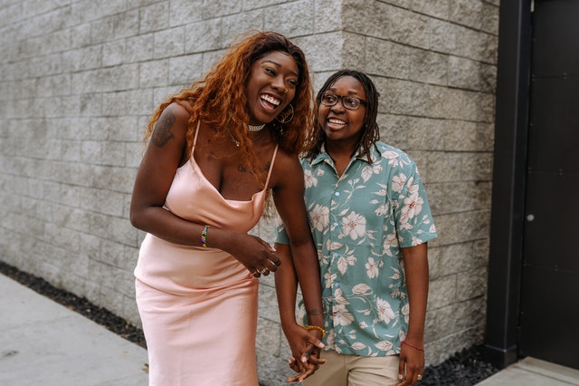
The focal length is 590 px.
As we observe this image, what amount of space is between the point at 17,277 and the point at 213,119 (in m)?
5.68

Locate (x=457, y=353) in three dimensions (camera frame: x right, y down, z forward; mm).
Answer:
(1299, 1243, 4590)

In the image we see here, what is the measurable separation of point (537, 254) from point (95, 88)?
428 centimetres

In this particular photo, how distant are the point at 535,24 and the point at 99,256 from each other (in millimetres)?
4354

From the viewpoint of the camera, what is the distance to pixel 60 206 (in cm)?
639

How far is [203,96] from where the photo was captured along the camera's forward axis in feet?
7.37

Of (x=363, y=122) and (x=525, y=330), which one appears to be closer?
(x=363, y=122)

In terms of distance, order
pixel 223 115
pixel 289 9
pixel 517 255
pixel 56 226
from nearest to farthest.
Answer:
pixel 223 115, pixel 289 9, pixel 517 255, pixel 56 226

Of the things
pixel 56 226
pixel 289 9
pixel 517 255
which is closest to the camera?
pixel 289 9

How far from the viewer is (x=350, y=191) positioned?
2277mm

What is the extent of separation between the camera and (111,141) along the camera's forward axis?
5.57 m

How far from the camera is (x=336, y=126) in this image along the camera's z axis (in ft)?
7.50

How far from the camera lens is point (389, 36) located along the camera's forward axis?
149 inches

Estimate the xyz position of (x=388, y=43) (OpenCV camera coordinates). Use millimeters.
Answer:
(634, -958, 3791)

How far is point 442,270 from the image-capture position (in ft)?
14.4

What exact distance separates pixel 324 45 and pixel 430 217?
1.64m

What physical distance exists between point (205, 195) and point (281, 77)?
20.5 inches

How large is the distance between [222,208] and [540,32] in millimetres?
3292

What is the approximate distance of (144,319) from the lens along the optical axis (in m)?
2.39

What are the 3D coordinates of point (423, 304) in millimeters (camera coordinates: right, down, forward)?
(503, 418, 2219)

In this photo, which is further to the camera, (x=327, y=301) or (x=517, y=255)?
(x=517, y=255)

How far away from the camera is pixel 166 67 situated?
485cm

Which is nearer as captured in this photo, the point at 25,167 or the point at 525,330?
the point at 525,330
